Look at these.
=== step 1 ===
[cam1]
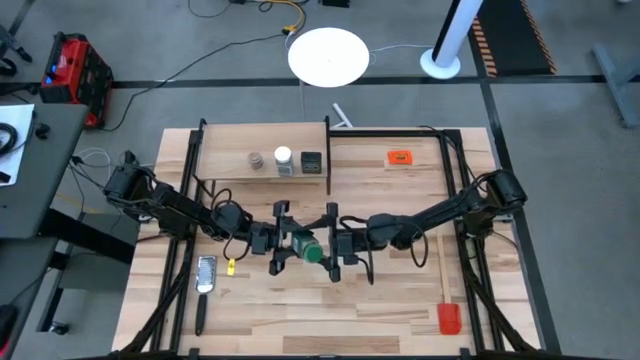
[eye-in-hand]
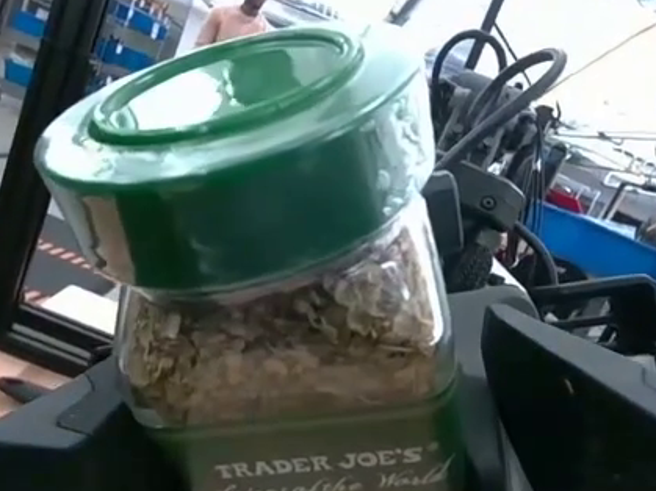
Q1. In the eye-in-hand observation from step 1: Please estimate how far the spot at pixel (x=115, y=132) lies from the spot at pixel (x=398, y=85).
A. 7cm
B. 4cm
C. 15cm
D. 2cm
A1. B. 4cm

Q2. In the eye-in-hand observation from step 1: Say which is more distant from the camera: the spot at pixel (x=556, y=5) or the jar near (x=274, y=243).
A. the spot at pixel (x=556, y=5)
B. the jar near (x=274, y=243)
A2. A. the spot at pixel (x=556, y=5)

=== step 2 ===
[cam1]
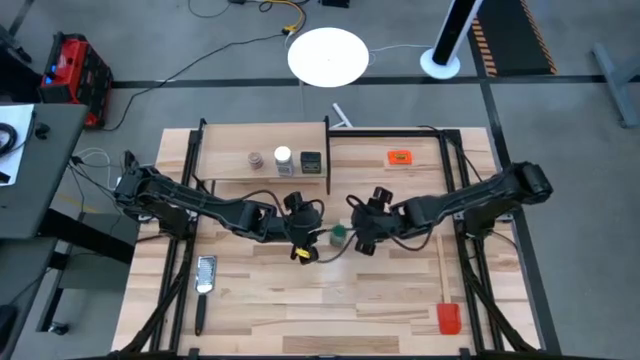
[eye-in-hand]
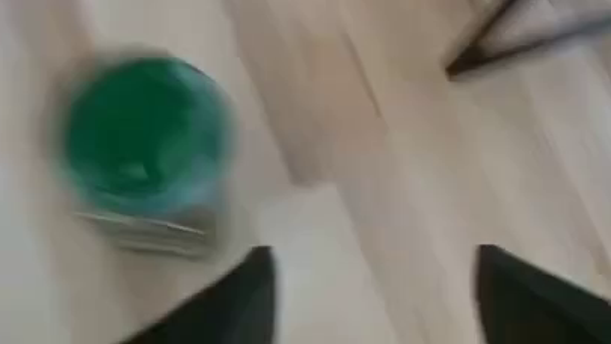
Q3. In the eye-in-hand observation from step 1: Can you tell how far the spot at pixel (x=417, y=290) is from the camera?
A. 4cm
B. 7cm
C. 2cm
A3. B. 7cm

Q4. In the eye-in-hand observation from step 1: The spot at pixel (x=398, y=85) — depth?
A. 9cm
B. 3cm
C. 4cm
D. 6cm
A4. D. 6cm

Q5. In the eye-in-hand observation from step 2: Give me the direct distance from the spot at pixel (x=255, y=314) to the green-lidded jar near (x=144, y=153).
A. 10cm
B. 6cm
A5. B. 6cm

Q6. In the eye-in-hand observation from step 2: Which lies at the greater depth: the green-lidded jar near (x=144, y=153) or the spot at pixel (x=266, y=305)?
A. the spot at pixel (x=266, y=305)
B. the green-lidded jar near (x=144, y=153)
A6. B. the green-lidded jar near (x=144, y=153)

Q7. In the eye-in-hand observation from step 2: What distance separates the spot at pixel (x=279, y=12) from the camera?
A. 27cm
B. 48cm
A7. A. 27cm

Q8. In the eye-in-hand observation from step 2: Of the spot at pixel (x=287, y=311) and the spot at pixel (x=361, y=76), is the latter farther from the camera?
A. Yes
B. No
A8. A. Yes

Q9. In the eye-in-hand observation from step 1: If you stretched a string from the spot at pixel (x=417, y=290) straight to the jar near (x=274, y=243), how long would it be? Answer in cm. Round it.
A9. 2cm.

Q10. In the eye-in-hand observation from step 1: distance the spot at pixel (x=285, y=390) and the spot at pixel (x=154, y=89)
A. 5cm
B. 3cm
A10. A. 5cm

